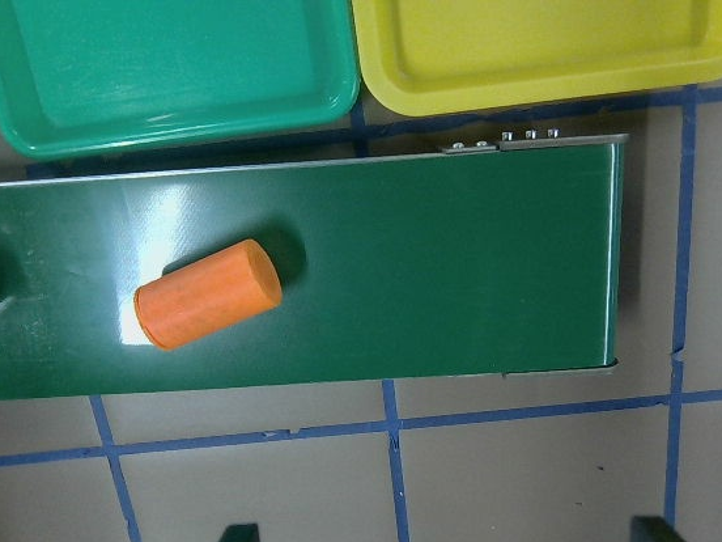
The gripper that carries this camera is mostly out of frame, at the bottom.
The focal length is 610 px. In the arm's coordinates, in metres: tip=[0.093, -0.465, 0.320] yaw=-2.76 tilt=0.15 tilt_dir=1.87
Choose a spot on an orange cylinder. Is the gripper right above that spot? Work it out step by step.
Orange cylinder: pixel (232, 284)
Spot straight below the gripper: (418, 302)
Error right in the picture ≈ -0.115 m
Error up in the picture ≈ 0.021 m
Picture right, in the arm's axes = (cos(yaw), sin(yaw)) = (cos(-2.76), sin(-2.76)) = (-0.928, -0.372)
Picture up, in the arm's axes = (-sin(yaw), cos(yaw)) = (0.372, -0.928)
Move = error right × picture right + error up × picture up = -0.115 × (-0.928, -0.372) + 0.021 × (0.372, -0.928) = (0.115, 0.023) m
Goal = tip + move = (0.093, -0.465) + (0.115, 0.023) = (0.208, -0.442) m
Length of the move = √(0.115² + 0.023²) = 0.117 m
Lined up (within 0.02 m)? 0.117 ≥ 0.02, so no
